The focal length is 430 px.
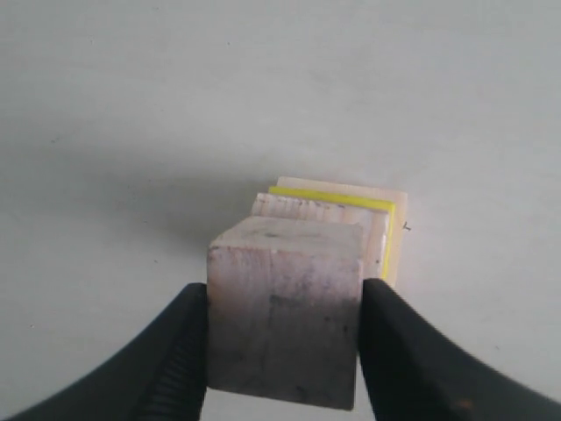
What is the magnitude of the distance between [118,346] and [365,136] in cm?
28.5

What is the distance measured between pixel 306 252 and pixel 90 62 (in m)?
0.37

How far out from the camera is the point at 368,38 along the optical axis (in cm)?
34.1

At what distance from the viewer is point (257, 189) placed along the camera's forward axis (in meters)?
0.36

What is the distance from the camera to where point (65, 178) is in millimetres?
409

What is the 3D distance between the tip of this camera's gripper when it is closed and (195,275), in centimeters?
26.8

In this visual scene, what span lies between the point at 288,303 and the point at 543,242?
0.27 metres

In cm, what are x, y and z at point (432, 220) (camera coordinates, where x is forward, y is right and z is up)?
(32.6, 11.5, -2.0)

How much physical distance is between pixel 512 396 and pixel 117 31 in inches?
16.34

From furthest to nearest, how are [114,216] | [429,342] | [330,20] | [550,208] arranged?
[114,216] > [330,20] > [550,208] > [429,342]

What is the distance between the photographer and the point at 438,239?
0.33 m

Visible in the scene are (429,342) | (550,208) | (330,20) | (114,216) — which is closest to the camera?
(429,342)

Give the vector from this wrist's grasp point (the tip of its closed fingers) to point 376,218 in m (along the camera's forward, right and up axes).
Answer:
(0.026, 0.031, 0.025)

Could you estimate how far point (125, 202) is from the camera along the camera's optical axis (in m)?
0.39

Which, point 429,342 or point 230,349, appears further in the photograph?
point 230,349

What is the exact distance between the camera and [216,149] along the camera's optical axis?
1.213 ft

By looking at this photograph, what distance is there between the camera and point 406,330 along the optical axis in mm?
90

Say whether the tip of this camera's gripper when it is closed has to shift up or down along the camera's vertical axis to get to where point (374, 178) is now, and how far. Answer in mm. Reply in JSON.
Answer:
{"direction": "up", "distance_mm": 46}

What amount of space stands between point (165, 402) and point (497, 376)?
5.9 centimetres

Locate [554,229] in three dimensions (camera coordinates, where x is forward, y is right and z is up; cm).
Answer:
(30.6, 19.3, -2.5)

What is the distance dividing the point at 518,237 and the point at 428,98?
0.12 metres

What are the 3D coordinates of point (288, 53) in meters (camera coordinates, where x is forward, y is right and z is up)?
(0.356, 0.008, 0.115)

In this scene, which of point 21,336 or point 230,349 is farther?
point 21,336

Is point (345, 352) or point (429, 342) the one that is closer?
point (429, 342)

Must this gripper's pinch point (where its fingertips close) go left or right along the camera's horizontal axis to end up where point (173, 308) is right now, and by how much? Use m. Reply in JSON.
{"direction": "left", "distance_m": 0.025}

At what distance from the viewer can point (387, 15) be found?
33.8 centimetres

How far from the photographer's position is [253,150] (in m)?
0.36
